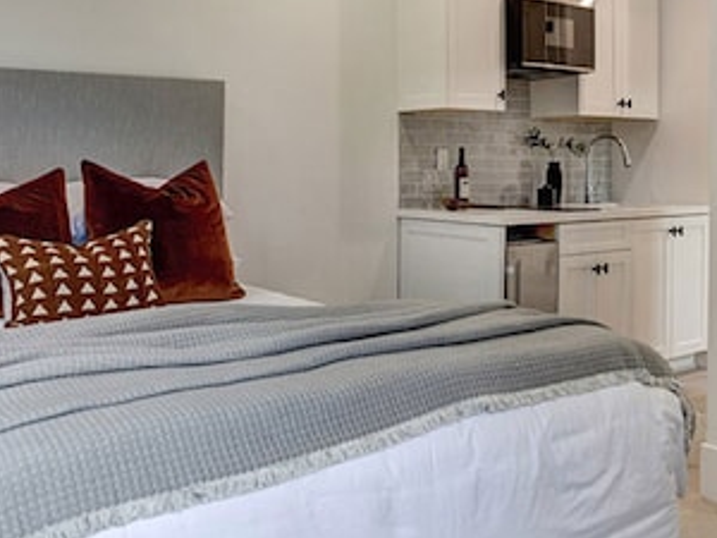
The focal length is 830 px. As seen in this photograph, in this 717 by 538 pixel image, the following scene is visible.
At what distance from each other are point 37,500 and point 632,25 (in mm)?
4641

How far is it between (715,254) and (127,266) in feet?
6.67

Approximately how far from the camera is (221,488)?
4.12 ft

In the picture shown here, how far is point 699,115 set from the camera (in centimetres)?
507

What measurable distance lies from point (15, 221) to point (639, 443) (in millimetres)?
1767

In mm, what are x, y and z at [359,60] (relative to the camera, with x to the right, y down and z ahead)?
(2, -1021, 4052)

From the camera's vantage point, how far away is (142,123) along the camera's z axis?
322 centimetres

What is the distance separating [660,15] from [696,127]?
2.27 feet

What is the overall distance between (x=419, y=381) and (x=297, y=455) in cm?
32

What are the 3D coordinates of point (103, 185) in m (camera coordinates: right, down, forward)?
(-0.86, -0.28, 2.70)

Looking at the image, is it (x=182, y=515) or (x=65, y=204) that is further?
(x=65, y=204)

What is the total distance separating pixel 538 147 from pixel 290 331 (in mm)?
3547

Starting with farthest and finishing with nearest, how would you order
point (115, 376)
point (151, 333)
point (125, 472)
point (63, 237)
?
1. point (63, 237)
2. point (151, 333)
3. point (115, 376)
4. point (125, 472)

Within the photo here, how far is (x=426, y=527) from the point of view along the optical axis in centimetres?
148

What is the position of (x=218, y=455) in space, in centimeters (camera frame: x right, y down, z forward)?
(-22, 28, 128)

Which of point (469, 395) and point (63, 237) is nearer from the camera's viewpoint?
point (469, 395)

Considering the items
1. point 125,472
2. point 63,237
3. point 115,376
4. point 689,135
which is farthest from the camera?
point 689,135

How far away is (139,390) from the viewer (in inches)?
53.2

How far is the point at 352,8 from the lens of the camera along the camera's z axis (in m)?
3.99

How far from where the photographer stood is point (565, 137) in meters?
5.14

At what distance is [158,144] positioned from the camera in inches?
129

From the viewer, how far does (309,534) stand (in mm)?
1319

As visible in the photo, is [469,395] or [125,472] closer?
[125,472]
